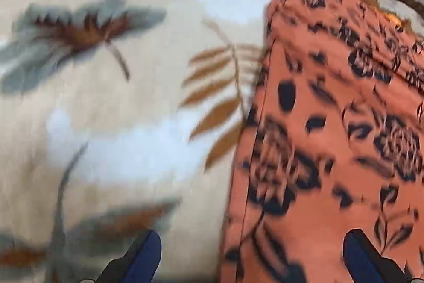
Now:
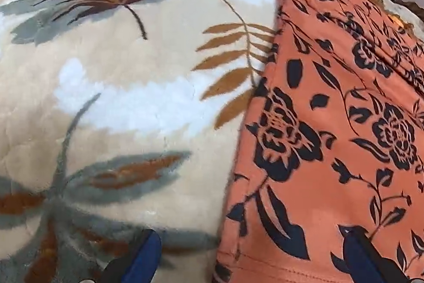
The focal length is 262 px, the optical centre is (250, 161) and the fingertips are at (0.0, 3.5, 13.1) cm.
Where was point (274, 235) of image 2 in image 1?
[273, 274]
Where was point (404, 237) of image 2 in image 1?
[412, 255]
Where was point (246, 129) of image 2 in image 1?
[238, 166]
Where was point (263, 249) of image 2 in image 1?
out of view
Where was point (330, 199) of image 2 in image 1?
[331, 228]
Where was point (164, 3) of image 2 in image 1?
[146, 34]
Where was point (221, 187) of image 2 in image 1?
[216, 231]
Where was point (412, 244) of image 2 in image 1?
[420, 261]
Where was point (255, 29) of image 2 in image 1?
[243, 51]
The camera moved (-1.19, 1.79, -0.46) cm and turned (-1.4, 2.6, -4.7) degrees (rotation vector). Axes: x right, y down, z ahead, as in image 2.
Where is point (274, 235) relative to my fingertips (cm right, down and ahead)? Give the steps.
Match in image 1: (273, 274)
Lens distortion: too large to triangulate
Depth by eye ~ 14.1 cm
Right of the camera ~ 1.4 cm
Down from the camera ~ 4.1 cm
From the fingertips = (right, down, depth) - fingertips = (1.4, 4.1, 14.1) - (0.0, 3.5, 13.1) = (1.4, 0.6, 1.0) cm
If I closed now, would that point be between the fingertips? maybe
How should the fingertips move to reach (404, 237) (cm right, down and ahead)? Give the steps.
Match in image 1: (412, 255)
Lens distortion: too large to triangulate
Depth by eye ~ 18.0 cm
Right of the camera ~ 12.5 cm
Down from the camera ~ 6.2 cm
From the fingertips = (right, down, depth) - fingertips = (12.5, 6.2, 18.0) - (0.0, 3.5, 13.1) = (12.5, 2.7, 4.9) cm
If I closed now, would that point be between the fingertips? no
